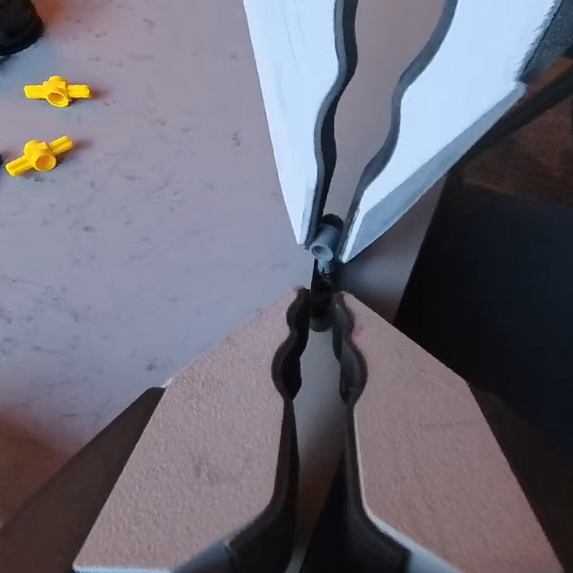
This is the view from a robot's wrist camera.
**What distance separates the grey connector near (326, 244) from the surface at (502, 509) (inches)? Digits only.**
3.6

**Determine whether the grey connector near (326, 244) is located at a distance greater than 10 inches from the camera.**
no

**Camera distance of the table near (114, 327) (inches)? Digits only.**
6.3

**From the camera, how far is the surface at (323, 560) (inches)? Digits only.**
5.0

**How much larger is the depth of the surface at (321, 289) than that of the surface at (502, 509) (inches)? Digits only.**
3.6

